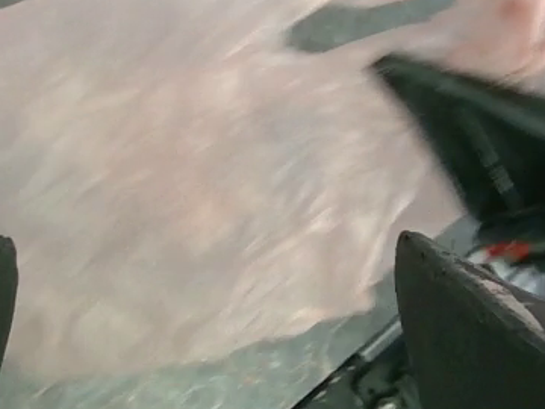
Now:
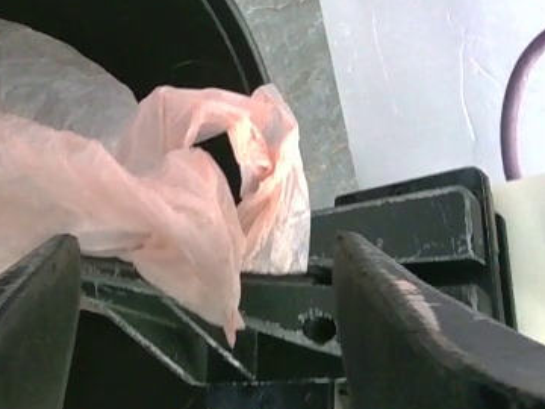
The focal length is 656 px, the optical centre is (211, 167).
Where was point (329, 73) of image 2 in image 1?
hidden
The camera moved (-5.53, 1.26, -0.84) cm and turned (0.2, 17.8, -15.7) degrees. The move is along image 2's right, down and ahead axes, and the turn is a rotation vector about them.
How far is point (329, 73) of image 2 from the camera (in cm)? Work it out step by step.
In image 1: hidden, so can't triangulate
Depth by eye: about 78.4 cm
